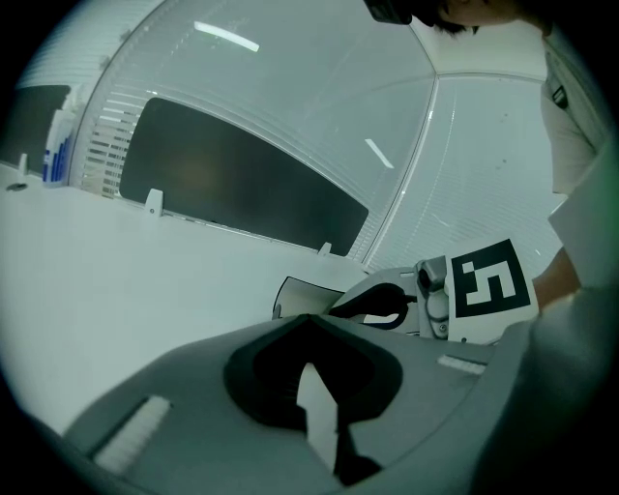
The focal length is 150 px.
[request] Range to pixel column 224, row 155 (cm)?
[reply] 27.5 cm
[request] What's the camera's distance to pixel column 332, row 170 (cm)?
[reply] 47.1 cm
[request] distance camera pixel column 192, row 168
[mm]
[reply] 250 mm
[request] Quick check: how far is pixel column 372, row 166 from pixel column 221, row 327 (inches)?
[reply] 28.0 in
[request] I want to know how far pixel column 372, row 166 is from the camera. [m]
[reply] 0.559 m
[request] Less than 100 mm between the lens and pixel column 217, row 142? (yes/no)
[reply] no
